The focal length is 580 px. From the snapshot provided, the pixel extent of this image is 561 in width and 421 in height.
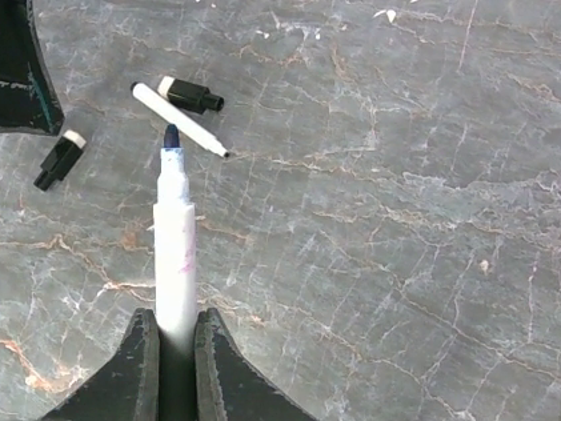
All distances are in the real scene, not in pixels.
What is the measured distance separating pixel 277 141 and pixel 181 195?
8.24 inches

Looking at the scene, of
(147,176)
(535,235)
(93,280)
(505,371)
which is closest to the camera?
(505,371)

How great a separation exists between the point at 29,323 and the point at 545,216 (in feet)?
0.872

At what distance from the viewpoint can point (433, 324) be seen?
0.888 ft

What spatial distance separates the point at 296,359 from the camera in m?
0.272

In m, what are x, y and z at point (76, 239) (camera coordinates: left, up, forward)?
(0.118, -0.016, 0.319)

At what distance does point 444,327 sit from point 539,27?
171mm

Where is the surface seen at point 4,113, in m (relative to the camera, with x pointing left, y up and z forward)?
(0.131, 0.047, 0.261)

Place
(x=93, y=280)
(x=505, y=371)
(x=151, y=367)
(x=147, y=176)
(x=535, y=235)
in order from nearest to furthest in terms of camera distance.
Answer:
(x=151, y=367) → (x=505, y=371) → (x=535, y=235) → (x=93, y=280) → (x=147, y=176)

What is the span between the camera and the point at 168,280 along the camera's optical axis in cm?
12.1

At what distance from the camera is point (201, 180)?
12.73 inches

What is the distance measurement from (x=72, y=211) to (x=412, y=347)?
201 millimetres

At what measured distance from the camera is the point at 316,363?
0.270 metres

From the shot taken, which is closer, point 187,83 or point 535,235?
point 535,235

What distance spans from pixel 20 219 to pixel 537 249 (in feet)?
0.909

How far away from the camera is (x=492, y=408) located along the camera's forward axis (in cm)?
25.2

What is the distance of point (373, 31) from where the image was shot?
349mm

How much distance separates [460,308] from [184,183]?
7.40 inches

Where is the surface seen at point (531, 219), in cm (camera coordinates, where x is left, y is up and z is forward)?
(-11.3, -0.5, 28.6)

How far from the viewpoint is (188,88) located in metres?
0.338

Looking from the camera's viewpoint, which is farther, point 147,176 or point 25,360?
point 147,176

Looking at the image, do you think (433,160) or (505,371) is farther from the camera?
(433,160)

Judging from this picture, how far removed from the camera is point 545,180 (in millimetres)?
294
